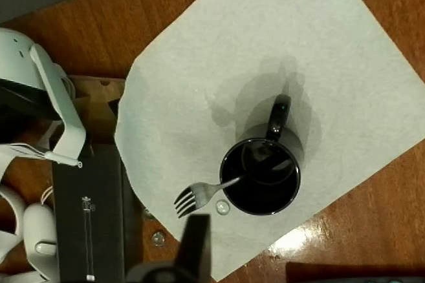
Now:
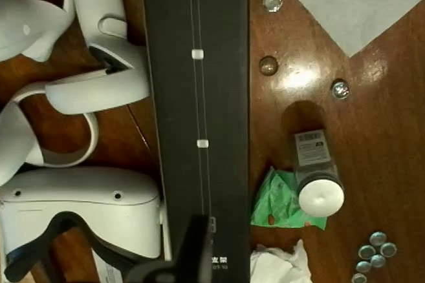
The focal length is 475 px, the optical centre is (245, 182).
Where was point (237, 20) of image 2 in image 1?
[117, 260]
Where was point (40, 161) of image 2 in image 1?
out of view
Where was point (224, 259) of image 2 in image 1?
out of view
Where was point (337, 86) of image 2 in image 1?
out of view
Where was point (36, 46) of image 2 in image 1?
out of view
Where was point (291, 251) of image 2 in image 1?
out of view
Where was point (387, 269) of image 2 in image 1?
out of view
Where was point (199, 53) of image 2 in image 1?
[92, 278]
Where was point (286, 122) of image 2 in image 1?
out of view
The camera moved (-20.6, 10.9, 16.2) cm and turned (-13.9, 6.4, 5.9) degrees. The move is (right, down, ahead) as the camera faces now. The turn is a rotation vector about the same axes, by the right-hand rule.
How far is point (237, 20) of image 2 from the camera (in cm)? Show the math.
Match in image 1: (117, 260)
Lens distortion: small
Corrected for the turn = (117, 260) rotated by (13.9, -6.4, -5.9) degrees = (63, 161)
Shift in x = 63 - 237 = -174 px
Pixels from centre = 63 - 245 = -182 px
Depth = (focal length * move right - pixels from centre * move ahead) / shift = (475 * (-20.6) - (-182) * 16.2) / (-174) = (-9785 - (-2948.4)) / (-174) = -6836.6 / (-174) = 39.3 cm
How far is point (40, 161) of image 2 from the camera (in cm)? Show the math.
Match in image 1: out of view, so can't triangulate
Depth by eye: about 47.7 cm
